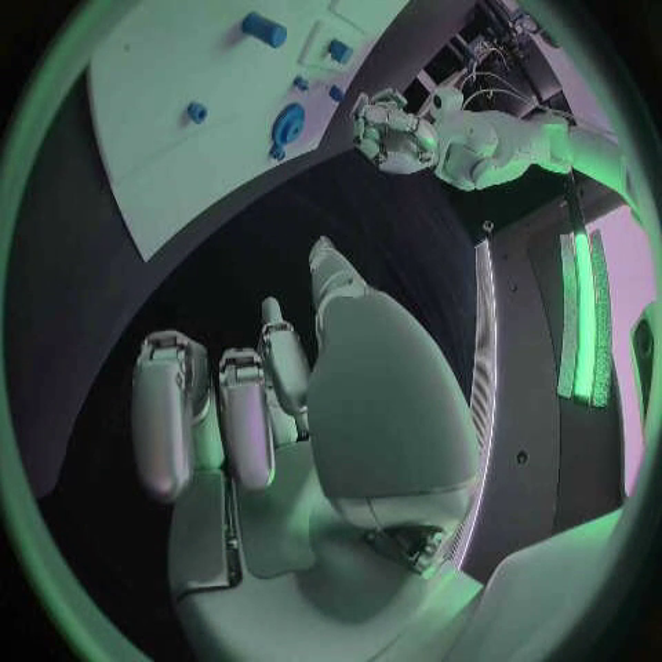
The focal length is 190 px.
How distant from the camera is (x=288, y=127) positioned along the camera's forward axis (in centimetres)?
20.5

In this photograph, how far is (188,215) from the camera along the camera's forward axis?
18.8cm

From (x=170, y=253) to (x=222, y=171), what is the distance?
0.121 m

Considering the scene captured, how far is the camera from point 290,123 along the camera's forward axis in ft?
0.663

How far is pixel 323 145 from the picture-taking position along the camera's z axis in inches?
14.73

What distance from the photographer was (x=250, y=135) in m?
0.181

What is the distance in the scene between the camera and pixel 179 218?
17.7 centimetres

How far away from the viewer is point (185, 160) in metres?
0.129

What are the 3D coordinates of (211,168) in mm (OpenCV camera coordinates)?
(-140, -160, 170)

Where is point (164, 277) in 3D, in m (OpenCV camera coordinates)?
(-0.252, -0.066, 0.223)

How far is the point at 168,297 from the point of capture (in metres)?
0.237

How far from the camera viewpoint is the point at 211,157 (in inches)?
6.21

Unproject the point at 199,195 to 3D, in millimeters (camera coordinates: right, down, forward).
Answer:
(-163, -140, 183)
